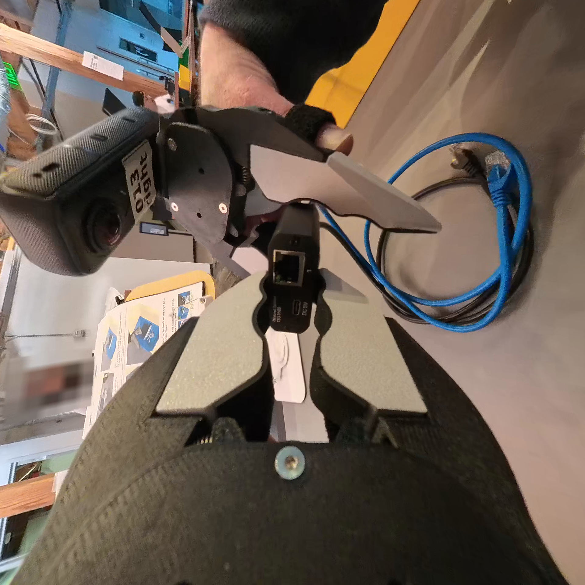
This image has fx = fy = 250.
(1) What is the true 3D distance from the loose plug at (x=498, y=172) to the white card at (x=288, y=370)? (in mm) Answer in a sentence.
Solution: The distance of the loose plug at (x=498, y=172) from the white card at (x=288, y=370) is about 459 millimetres.
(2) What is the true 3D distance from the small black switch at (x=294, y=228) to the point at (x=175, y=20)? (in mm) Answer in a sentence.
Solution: The distance of the small black switch at (x=294, y=228) from the point at (x=175, y=20) is about 6246 millimetres.
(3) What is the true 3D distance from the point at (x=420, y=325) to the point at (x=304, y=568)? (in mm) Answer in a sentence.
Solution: The distance of the point at (x=420, y=325) from the point at (x=304, y=568) is about 261 millimetres.
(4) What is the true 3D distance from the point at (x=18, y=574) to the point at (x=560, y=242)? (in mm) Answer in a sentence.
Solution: The distance of the point at (x=18, y=574) from the point at (x=560, y=242) is about 276 millimetres.
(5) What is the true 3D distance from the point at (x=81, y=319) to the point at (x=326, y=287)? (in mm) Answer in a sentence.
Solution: The distance of the point at (x=81, y=319) from the point at (x=326, y=287) is about 5102 millimetres.
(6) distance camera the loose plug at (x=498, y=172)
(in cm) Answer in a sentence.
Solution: The z-distance from the camera to the loose plug at (x=498, y=172) is 18.8 centimetres.
